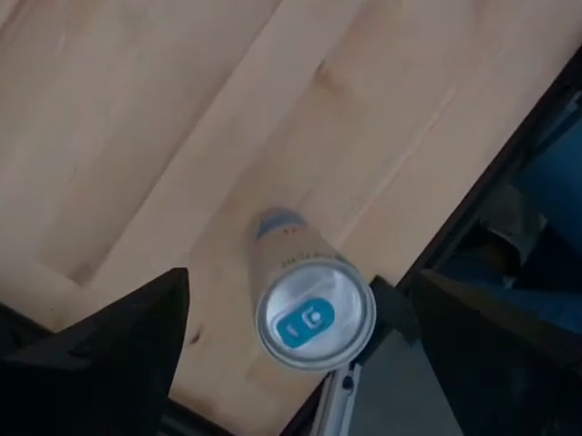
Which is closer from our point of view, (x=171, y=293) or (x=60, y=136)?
(x=171, y=293)

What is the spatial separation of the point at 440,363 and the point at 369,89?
0.233 meters

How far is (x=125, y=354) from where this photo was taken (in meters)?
0.067

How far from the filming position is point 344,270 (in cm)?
17.2

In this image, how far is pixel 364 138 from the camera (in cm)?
29.3

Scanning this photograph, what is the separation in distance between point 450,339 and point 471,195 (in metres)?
0.251

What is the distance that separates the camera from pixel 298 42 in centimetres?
27.3

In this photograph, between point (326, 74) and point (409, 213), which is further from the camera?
point (409, 213)

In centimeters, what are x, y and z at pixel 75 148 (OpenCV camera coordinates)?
(-14.8, -4.8, 26.0)

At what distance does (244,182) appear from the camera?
28.5 centimetres

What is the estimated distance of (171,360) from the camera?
9.0 centimetres

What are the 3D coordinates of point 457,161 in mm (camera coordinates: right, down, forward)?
(127, -43, 308)

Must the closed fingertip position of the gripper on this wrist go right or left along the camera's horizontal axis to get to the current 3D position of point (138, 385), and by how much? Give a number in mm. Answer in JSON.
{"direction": "left", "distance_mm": 33}

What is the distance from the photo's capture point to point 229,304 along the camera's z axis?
11.77 inches

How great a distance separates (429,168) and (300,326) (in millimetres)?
190

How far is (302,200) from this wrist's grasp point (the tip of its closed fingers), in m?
0.187

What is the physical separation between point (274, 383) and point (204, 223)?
14.4 centimetres

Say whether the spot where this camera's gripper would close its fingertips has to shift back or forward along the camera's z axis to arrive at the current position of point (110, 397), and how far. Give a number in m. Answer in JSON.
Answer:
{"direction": "back", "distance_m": 0.047}

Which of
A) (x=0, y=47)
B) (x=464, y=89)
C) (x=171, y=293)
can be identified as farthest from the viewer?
(x=464, y=89)

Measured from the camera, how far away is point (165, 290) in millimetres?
86

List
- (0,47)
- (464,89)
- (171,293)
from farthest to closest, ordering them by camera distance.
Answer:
(464,89) → (0,47) → (171,293)

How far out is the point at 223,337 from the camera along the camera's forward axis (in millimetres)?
303

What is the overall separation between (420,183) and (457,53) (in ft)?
0.318

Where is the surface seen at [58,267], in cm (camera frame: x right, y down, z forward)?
(-16.7, 3.5, 27.2)

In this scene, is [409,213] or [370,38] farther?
[409,213]

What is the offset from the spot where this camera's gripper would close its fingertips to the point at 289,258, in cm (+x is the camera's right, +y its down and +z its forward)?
(-0.5, -0.2, 7.0)

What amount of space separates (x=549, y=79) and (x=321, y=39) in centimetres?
17.8
